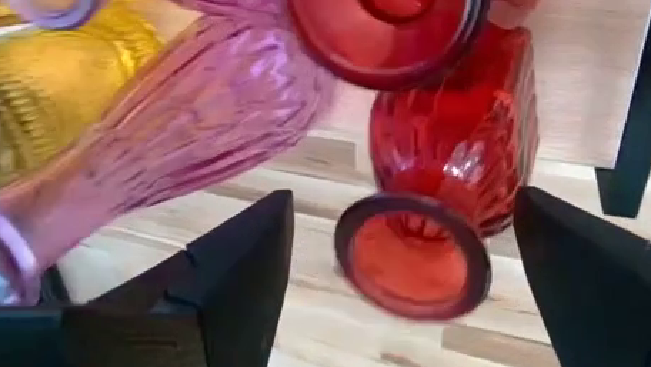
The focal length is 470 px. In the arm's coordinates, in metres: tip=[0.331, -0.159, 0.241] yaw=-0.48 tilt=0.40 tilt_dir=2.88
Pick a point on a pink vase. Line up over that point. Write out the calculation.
Pink vase: pixel (220, 106)
Spot straight below the gripper: (516, 13)
Offset right in the picture ≈ -0.078 m
Offset up in the picture ≈ 0.002 m
Picture right, in the arm's axes = (cos(yaw), sin(yaw)) = (cos(-0.48), sin(-0.48)) = (0.887, -0.462)
Picture up, in the arm's axes = (-sin(yaw), cos(yaw)) = (0.462, 0.887)
Move = offset right · picture right + offset up · picture up = -0.078 · (0.887, -0.462) + 0.002 · (0.462, 0.887) = (-0.068, 0.038) m
Target = tip + move = (0.331, -0.159) + (-0.068, 0.038) = (0.263, -0.121) m
Distance to move = √((-0.068)² + 0.038²) = 0.078 m
Lined up before moving (within 0.02 m)? 0.078 ≥ 0.02, so no
